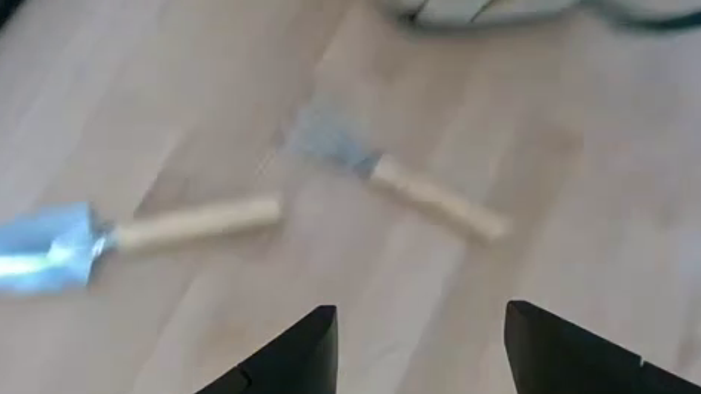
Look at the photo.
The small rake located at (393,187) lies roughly 208 mm from the fingertips.
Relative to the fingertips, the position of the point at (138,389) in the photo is lower.
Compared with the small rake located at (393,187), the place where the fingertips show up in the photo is lower.
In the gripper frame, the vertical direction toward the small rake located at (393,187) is down.
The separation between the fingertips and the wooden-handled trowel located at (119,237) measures 222 mm.
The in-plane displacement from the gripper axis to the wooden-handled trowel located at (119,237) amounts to 154 mm left and 37 mm down.
